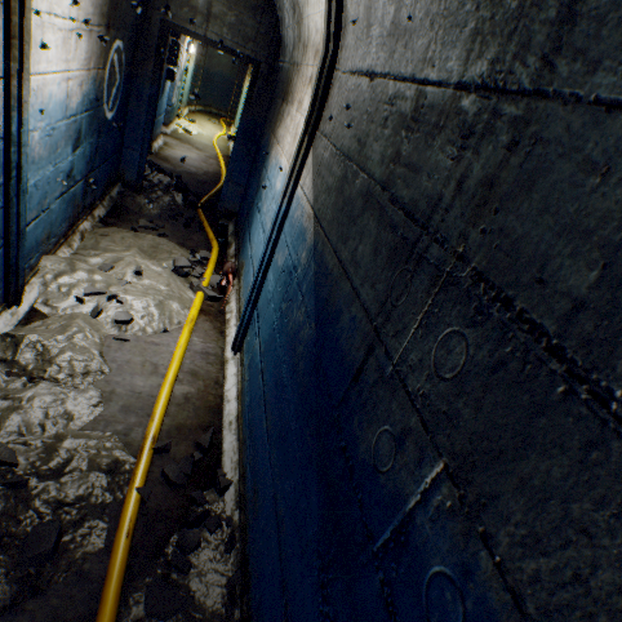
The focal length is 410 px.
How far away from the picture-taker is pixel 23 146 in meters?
2.54

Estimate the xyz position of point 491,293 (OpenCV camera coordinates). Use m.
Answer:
(0.37, -0.03, 0.85)

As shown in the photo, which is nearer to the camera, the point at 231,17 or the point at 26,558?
the point at 26,558

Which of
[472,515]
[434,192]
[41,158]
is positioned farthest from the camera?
[41,158]

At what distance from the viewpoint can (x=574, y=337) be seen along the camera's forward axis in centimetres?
65

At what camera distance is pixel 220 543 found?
2058mm

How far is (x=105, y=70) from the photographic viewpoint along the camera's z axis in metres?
4.13

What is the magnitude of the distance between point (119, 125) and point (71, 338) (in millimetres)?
1602

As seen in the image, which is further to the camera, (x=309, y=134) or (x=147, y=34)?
(x=147, y=34)

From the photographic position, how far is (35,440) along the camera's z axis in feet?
7.28

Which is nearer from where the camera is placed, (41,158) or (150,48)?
(41,158)

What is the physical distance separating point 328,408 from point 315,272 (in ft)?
2.46

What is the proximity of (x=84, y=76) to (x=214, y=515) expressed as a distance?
11.9 feet

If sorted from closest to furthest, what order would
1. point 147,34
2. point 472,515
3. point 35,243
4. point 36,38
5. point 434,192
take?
point 472,515 < point 434,192 < point 36,38 < point 35,243 < point 147,34

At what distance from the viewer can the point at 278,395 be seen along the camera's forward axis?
209 cm

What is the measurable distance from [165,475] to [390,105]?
7.15ft

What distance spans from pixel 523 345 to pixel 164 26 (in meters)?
6.00

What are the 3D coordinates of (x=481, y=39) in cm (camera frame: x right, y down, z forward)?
(42, -66, 106)

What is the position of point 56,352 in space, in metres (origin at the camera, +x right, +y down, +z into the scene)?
(-1.73, 0.29, 2.76)

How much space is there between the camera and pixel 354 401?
1.29 metres

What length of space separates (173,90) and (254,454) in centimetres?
1036

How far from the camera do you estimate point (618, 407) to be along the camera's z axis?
0.56m

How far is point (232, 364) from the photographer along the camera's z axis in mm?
3339
